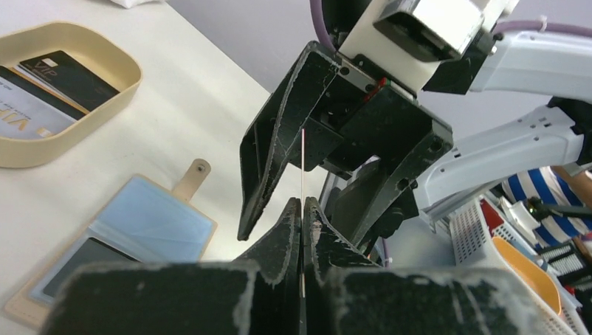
Taking 300mm as the threshold, is the surface at (x=117, y=75) beyond it from the camera?
Yes
Taking 130mm as the threshold, is the surface at (x=319, y=21) beyond it from the camera?
Yes
Taking 200mm as the threshold, is the surface at (x=181, y=108) beyond it from the camera?
Yes
Taking 1400mm as the threshold, is the surface at (x=507, y=255) beyond it from the camera?
No
Taking 700mm as the threshold, is the surface at (x=227, y=128) beyond it from the camera?
No
Taking 700mm as the threshold, is the surface at (x=560, y=130) beyond it from the camera?
No
What's the distance from my viewpoint to the surface at (x=377, y=4)?
178mm
distance the surface at (x=507, y=255) and the surface at (x=117, y=75)
802mm
